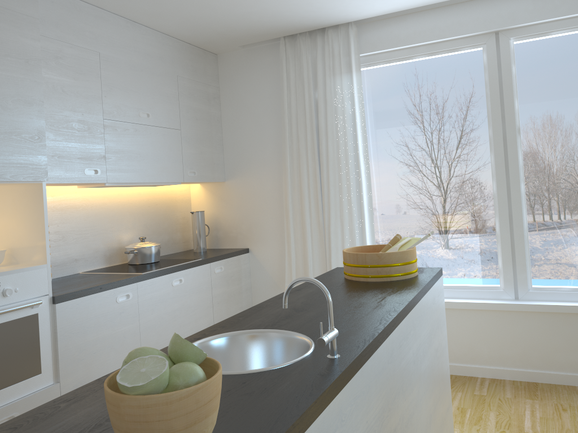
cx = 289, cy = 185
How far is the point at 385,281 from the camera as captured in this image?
2394 millimetres

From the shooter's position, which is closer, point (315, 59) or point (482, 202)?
point (482, 202)

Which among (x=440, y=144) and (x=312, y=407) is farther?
(x=440, y=144)

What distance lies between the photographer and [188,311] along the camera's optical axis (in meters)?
3.57

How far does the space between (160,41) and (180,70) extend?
0.96 ft

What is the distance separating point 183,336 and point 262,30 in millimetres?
2383

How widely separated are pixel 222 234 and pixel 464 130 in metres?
2.23

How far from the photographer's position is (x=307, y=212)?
13.3ft

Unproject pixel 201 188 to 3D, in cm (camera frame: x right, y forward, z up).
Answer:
(-81, 461, -3)

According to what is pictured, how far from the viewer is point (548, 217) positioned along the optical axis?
3.47m

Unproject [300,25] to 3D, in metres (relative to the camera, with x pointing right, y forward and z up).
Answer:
(0.09, 3.88, 1.24)

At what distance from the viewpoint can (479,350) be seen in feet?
11.8

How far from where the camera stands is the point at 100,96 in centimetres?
322

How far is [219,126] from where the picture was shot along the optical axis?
4.47 metres

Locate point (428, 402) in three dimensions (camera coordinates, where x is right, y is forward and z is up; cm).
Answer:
(60, 214, -93)

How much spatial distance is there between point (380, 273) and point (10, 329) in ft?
5.87

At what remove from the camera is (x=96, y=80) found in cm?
321

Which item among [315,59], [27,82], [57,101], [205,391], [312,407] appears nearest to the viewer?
[205,391]

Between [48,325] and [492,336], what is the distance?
288cm

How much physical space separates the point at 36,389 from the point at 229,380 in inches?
69.2

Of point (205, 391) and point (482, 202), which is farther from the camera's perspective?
point (482, 202)

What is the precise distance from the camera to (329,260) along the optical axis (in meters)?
3.94

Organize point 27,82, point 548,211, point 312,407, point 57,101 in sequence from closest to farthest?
1. point 312,407
2. point 27,82
3. point 57,101
4. point 548,211
